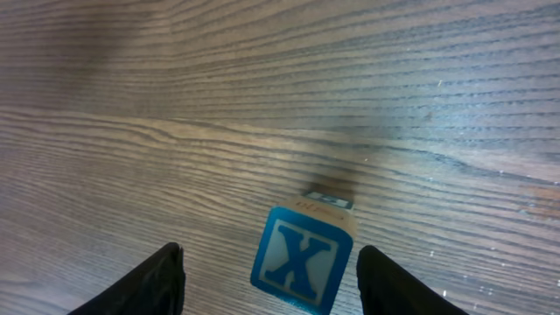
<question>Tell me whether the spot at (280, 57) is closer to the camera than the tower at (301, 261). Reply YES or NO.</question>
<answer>NO</answer>
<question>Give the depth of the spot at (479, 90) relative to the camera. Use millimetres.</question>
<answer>The spot at (479, 90) sits about 158 mm away.</answer>
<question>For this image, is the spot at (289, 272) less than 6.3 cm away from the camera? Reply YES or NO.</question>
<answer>NO</answer>
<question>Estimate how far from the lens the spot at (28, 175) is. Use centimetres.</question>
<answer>It's 26.9 cm away.</answer>
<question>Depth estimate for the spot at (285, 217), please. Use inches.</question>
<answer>Approximately 3.7 in.</answer>
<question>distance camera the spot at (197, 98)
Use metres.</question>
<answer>The camera is 0.213 m from the spot at (197, 98).</answer>
